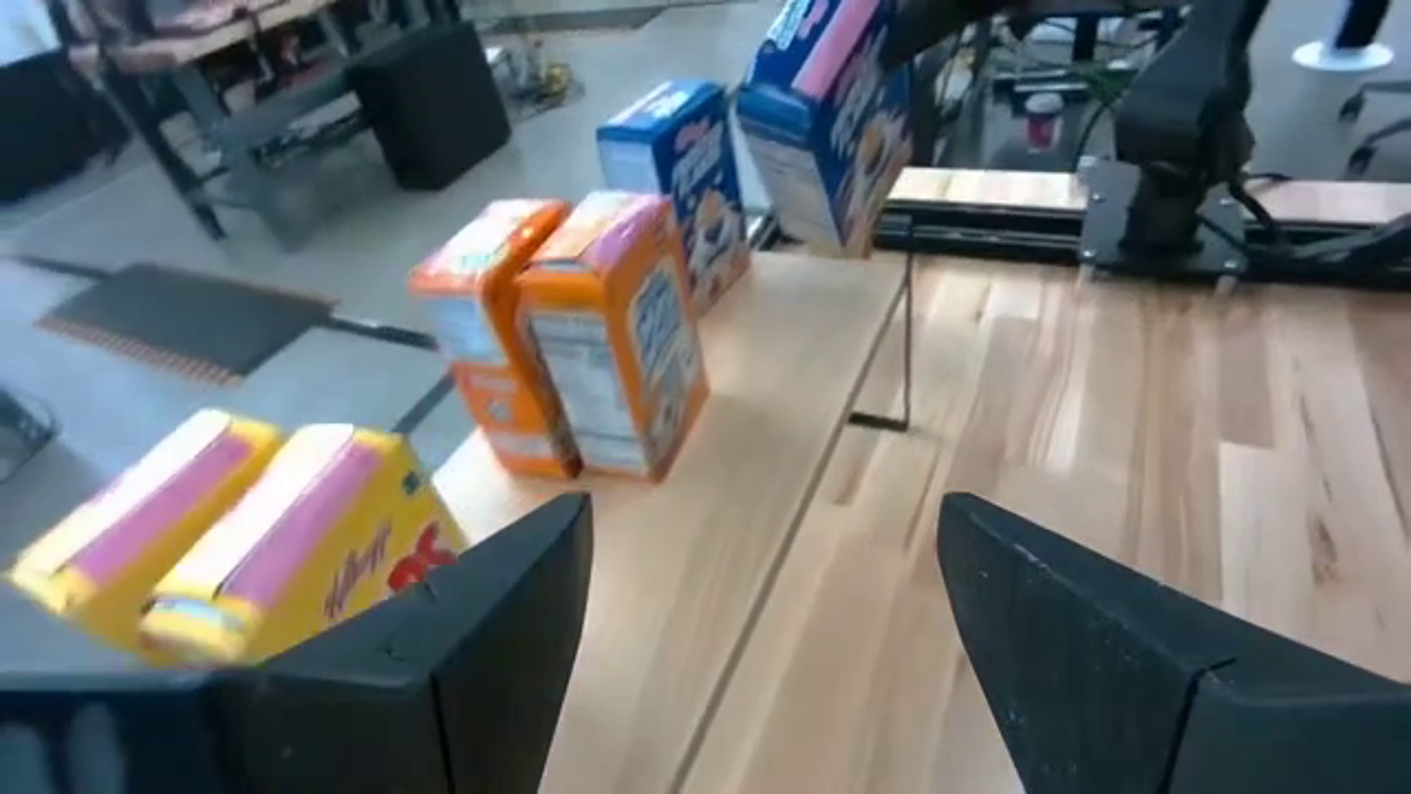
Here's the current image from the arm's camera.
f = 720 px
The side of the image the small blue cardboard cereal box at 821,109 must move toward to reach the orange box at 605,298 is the left.
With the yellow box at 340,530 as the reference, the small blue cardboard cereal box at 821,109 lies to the right in the picture.
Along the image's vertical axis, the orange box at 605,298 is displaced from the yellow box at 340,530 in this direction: up.
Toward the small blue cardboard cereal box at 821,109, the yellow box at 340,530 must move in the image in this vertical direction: up.
